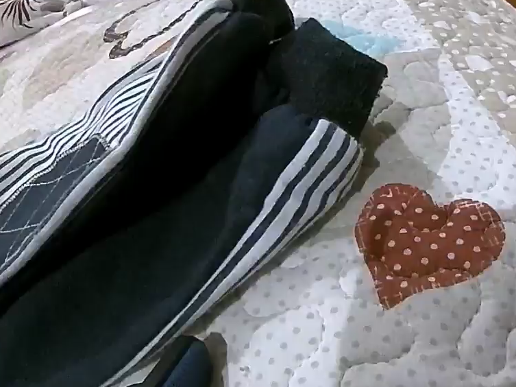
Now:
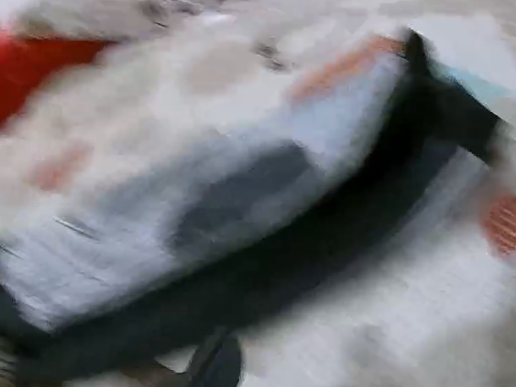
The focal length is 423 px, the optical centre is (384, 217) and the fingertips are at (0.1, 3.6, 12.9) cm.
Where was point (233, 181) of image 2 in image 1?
[30, 191]
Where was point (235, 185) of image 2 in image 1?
[32, 196]
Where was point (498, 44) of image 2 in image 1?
out of view
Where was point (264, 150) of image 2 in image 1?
[68, 148]
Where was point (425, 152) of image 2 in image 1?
[265, 127]
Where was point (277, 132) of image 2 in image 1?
[81, 127]
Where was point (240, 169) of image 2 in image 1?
[41, 175]
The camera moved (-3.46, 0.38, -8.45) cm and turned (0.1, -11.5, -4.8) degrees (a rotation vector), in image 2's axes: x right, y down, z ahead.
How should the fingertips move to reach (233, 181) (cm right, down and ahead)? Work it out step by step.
Same point in image 1: (30, 191)
Lens distortion: too large to triangulate
Estimated depth ≈ 24.5 cm
Right of the camera ≈ -9.2 cm
Down from the camera ≈ -2.2 cm
Offset = (right, down, depth) - fingertips = (-9.2, -2.2, 24.5) - (0.1, 3.6, 12.9) = (-9.3, -5.8, 11.6) cm
Between the fingers? no
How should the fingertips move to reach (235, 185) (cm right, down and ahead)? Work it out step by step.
Same point in image 1: (32, 196)
Lens distortion: too large to triangulate
Estimated depth ≈ 24.2 cm
Right of the camera ≈ -8.9 cm
Down from the camera ≈ -1.9 cm
Offset = (right, down, depth) - fingertips = (-8.9, -1.9, 24.2) - (0.1, 3.6, 12.9) = (-9.0, -5.5, 11.3) cm
Between the fingers? no
